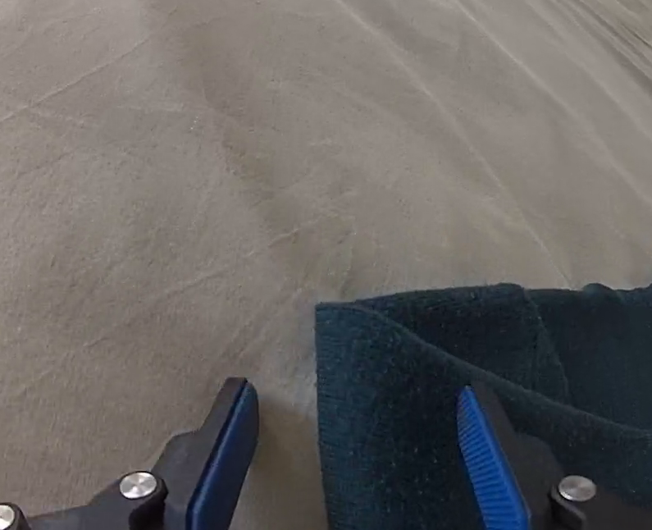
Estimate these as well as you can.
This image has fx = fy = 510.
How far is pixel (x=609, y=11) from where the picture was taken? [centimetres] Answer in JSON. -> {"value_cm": 55.2}
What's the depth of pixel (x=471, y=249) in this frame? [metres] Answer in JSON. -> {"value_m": 0.193}
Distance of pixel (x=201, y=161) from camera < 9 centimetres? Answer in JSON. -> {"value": false}
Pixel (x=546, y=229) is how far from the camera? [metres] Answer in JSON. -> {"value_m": 0.224}
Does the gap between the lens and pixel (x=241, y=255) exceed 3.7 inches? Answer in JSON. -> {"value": true}
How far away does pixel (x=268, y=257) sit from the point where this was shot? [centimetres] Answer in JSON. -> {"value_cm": 15.1}
